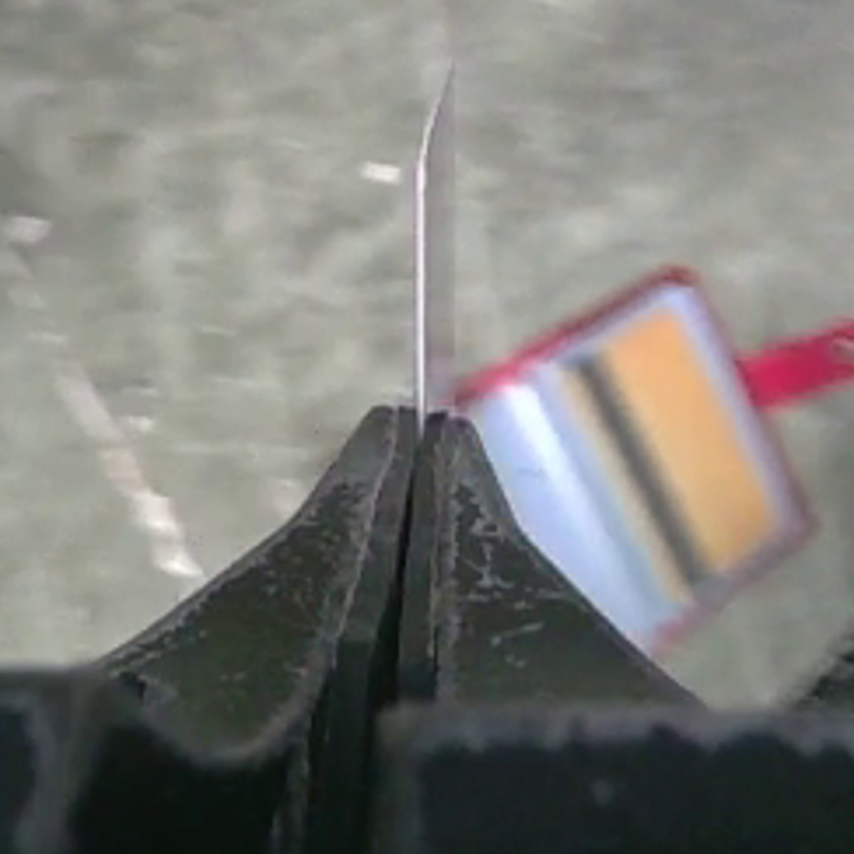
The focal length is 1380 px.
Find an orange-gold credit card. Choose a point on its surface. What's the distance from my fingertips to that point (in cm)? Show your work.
Where the fingertips would meet: at (490, 448), depth ≈ 14.9 cm
Orange-gold credit card: at (628, 432), depth ≈ 44.2 cm
Forward = object depth − fingertip depth = 44.2 − 14.9 = 29.3 cm
Right of the fingertips ≈ 4.7 cm
Down from the fingertips ≈ 3.2 cm
Distance = √(forward² + right² + down²) = √(29.3² + 4.7² + 3.2²) = 29.8 cm
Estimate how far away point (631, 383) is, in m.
0.447
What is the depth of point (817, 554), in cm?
48.9
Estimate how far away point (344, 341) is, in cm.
41.0
